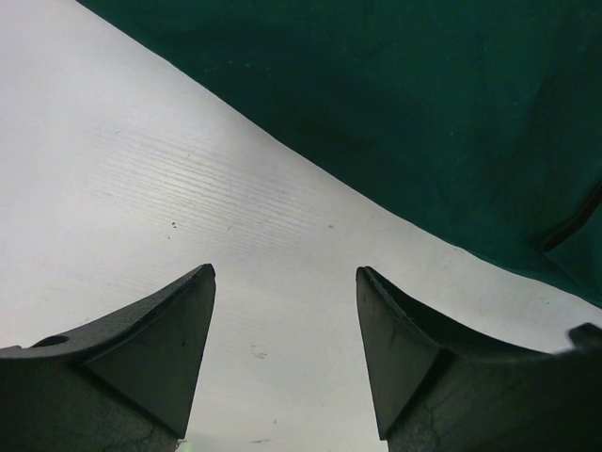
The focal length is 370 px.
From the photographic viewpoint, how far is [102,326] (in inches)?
3.32

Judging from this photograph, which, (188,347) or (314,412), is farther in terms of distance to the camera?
(314,412)

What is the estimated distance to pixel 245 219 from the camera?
267 mm

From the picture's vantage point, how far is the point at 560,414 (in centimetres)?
3.9

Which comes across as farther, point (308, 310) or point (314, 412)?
point (314, 412)

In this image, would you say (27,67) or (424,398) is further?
(27,67)

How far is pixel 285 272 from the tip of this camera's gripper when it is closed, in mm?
138

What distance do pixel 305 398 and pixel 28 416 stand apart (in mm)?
317

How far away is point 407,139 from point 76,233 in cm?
23.7

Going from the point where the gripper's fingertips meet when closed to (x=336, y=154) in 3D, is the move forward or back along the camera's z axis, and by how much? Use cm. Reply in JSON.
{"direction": "forward", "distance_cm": 9.8}

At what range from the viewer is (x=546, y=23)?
20.7cm

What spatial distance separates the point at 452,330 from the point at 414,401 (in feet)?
0.059

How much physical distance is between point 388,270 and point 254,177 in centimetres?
12.8

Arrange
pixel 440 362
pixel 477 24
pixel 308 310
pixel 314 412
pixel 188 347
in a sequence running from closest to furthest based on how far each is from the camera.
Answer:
pixel 440 362 < pixel 188 347 < pixel 477 24 < pixel 308 310 < pixel 314 412

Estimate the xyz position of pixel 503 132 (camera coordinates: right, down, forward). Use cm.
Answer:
(12.6, -6.0, 22.5)

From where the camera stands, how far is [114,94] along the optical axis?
227 millimetres

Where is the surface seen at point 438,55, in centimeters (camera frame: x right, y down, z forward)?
(8.3, -10.4, 21.8)

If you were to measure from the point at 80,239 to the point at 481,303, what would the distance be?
321 millimetres

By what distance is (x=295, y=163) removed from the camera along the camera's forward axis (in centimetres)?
25.4

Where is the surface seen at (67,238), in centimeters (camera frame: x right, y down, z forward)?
(-16.5, 0.6, 26.1)

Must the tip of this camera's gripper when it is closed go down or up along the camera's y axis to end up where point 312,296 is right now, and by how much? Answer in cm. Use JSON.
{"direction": "down", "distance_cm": 3.6}

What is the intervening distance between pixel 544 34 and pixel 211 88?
19.7 centimetres

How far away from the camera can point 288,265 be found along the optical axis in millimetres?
284

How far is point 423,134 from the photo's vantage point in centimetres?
23.4

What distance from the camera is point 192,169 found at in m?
0.250

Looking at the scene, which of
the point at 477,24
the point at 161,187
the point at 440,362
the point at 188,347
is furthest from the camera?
the point at 161,187

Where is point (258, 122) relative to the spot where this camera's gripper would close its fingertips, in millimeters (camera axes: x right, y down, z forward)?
(-21, -86, 90)
